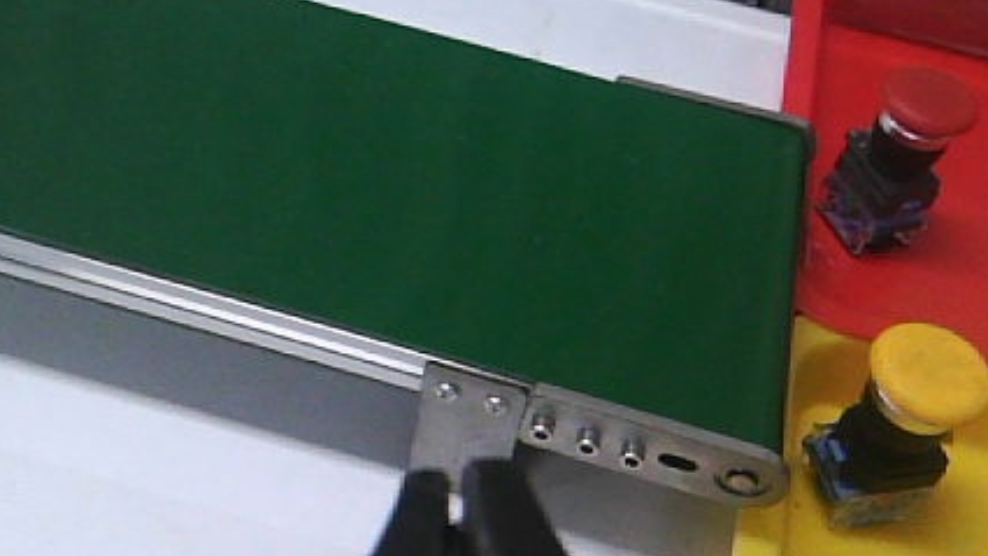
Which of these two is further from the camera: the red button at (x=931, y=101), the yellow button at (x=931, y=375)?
the red button
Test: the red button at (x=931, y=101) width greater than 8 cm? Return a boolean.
false
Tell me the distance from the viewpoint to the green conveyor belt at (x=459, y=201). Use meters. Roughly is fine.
0.39 m
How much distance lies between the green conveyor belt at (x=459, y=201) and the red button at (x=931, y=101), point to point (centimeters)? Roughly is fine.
19 cm
